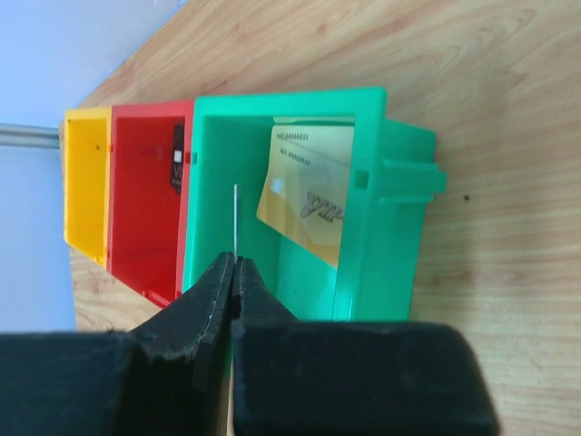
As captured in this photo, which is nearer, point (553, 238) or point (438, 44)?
point (553, 238)

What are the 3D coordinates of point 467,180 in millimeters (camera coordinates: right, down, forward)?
(89, -19, 206)

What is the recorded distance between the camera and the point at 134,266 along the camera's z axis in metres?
0.331

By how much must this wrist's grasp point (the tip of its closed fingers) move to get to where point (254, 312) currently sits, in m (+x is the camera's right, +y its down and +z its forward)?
(0.013, 0.004, -0.059)

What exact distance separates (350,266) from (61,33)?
0.398m

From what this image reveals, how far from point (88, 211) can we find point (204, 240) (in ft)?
0.782

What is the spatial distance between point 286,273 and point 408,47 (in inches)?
6.37

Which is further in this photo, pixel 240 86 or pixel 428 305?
pixel 240 86

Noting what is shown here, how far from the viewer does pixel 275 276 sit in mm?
285

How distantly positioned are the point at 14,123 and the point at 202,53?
1.488ft

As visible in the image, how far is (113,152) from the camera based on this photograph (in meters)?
0.303

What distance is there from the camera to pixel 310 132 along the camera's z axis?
22.6cm

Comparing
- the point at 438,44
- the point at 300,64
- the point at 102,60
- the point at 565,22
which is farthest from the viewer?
the point at 102,60

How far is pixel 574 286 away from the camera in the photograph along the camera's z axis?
18.0 cm

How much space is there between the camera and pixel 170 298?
1.078 ft

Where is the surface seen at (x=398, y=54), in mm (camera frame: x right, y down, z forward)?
(60, -93, 227)

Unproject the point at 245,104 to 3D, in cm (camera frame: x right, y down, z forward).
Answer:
(-2.3, -5.7, 19.6)

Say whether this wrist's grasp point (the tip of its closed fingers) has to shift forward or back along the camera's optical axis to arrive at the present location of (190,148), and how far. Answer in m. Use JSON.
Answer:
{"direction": "forward", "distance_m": 0.082}

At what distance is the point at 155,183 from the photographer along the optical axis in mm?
329

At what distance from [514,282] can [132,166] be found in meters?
0.275

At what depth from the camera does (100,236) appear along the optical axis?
1.367 feet

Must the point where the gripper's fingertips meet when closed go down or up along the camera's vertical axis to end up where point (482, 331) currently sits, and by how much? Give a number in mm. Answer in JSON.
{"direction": "down", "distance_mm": 39}

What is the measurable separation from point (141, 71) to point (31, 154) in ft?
1.201

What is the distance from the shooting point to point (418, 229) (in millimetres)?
215

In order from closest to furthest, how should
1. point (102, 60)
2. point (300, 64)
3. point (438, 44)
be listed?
point (438, 44), point (300, 64), point (102, 60)

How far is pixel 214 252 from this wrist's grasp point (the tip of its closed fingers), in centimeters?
9.9
